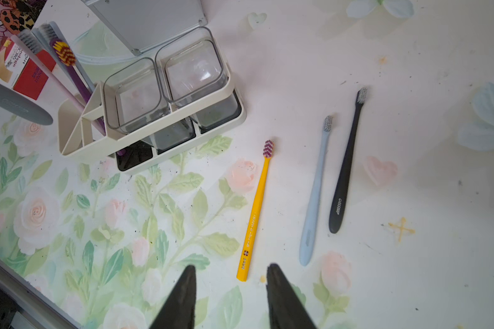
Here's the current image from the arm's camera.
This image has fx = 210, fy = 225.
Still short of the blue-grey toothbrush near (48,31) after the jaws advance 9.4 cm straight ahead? Yes
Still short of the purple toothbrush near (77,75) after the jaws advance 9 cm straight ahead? Yes
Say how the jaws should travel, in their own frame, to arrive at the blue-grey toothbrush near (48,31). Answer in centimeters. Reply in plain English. In the end effector's own frame, reaching the blue-grey toothbrush near (48,31) takes a move of 18.7 cm to the left, 9.4 cm up and 17.8 cm forward.
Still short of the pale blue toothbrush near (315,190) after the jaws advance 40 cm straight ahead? No
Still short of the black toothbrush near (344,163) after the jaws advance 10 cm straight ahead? Yes
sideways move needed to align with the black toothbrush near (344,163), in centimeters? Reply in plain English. The sideways correction needed to align the end effector with the black toothbrush near (344,163) is 14.7 cm to the right.
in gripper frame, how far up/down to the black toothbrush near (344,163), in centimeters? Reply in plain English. The up/down move of the end effector in its own frame that lines it up with the black toothbrush near (344,163) is 5.0 cm down.
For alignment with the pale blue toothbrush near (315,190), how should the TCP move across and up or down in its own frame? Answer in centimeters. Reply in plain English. The sideways and vertical offset from the gripper's axis to the pale blue toothbrush near (315,190) is 11.0 cm to the right and 8.0 cm down.
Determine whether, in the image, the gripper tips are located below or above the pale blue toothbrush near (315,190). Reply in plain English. In the image, the gripper tips are below the pale blue toothbrush near (315,190).
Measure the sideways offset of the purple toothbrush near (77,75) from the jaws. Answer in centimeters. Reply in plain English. Lining my fingers up with the purple toothbrush near (77,75) takes a sideways move of 18.4 cm to the left.
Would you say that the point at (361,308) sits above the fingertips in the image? No.
